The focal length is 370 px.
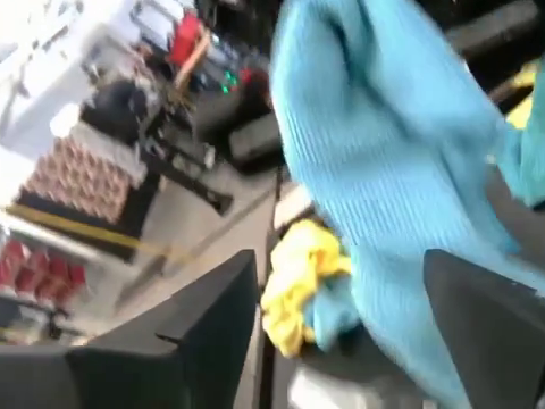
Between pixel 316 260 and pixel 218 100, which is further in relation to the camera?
pixel 316 260

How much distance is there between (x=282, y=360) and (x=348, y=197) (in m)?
0.607

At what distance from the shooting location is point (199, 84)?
178.81 inches

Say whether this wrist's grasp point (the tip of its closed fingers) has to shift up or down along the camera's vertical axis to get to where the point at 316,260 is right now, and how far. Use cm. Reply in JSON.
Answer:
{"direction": "down", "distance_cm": 7.2}

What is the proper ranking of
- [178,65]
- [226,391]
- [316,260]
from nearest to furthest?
[226,391] < [316,260] < [178,65]

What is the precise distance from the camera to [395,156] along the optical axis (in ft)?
0.385

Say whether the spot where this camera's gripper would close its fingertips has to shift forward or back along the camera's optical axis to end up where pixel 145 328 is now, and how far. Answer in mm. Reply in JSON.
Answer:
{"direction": "back", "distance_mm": 44}

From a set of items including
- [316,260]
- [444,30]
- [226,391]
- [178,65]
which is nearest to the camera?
[226,391]

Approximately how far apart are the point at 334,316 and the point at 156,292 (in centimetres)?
385.3

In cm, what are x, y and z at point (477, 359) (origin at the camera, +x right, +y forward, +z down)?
(4.5, 7.5, 3.4)

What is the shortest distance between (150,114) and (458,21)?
4336mm

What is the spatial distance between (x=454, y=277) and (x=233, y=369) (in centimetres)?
5.6

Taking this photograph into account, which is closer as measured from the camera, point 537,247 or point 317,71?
point 317,71

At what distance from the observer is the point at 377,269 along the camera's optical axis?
11.6cm

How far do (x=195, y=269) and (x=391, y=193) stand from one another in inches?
140.03

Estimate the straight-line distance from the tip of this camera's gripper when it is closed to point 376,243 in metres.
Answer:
0.017

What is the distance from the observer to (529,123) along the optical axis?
1.386ft

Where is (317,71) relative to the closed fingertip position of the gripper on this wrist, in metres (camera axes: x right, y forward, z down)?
(-0.007, 0.007, -0.062)

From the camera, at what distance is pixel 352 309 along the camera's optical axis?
0.551 metres

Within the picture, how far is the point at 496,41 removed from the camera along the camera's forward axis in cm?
16.7

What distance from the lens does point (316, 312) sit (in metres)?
0.563

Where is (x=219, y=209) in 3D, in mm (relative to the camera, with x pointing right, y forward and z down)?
(-516, 3763, 53)

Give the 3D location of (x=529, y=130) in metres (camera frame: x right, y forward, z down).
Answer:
(0.310, 0.414, -0.090)

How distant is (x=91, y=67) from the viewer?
4.749 metres

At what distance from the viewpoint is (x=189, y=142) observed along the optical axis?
445.7 centimetres

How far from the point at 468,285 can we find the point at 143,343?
6.6cm

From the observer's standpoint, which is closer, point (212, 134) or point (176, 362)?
point (176, 362)
